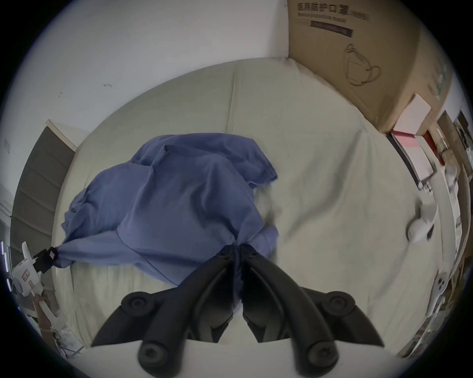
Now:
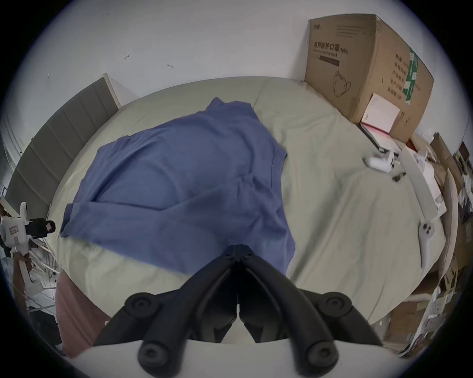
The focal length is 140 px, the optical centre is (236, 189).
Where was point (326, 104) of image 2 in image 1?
[341, 100]
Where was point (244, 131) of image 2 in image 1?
hidden
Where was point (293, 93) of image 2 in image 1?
[285, 85]
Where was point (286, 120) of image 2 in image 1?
[299, 183]
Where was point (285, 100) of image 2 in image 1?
[280, 109]
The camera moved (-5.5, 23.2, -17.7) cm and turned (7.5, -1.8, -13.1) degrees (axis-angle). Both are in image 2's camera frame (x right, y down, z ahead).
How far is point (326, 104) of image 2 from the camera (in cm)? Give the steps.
Same point in image 1: (341, 100)
Lens distortion: too large to triangulate
Estimated depth ~ 44.7 cm
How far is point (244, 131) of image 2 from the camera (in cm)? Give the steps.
Same point in image 1: hidden, so can't triangulate
Estimated depth ~ 30.6 cm
